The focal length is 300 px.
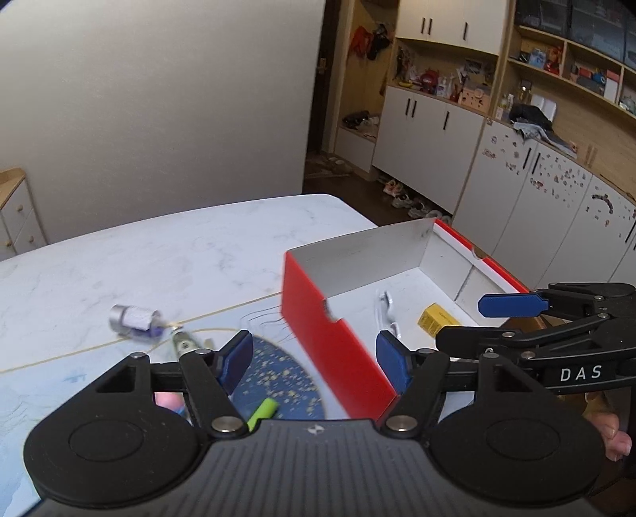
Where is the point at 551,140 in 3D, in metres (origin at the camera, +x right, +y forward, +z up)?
(1.393, 1.224, 0.736)

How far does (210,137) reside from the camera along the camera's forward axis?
42.91 inches

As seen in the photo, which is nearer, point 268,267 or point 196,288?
point 196,288

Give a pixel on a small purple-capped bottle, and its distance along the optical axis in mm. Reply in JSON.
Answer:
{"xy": [133, 318], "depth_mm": 319}

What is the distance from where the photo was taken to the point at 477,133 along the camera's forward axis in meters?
1.658

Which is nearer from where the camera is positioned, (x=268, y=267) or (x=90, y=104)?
(x=268, y=267)

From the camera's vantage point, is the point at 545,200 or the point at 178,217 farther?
the point at 545,200

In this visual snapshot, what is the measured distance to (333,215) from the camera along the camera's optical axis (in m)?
0.646

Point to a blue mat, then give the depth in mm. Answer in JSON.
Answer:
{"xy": [278, 374], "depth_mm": 337}

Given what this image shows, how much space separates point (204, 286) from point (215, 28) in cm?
101.4

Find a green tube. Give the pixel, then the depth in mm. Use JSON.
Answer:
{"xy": [262, 410], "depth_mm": 283}

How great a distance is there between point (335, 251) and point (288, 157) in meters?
1.081

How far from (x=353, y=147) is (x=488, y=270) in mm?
2713

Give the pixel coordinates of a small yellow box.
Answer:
(437, 320)

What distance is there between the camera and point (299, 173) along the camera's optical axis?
4.677 ft

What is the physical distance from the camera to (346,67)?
250.4cm

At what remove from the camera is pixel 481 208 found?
5.912 ft

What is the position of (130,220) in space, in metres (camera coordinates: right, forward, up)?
(-0.790, 1.093, 0.191)

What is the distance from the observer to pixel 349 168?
286.3cm

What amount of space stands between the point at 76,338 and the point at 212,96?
102.5 cm

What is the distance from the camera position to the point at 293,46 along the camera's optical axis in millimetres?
1003
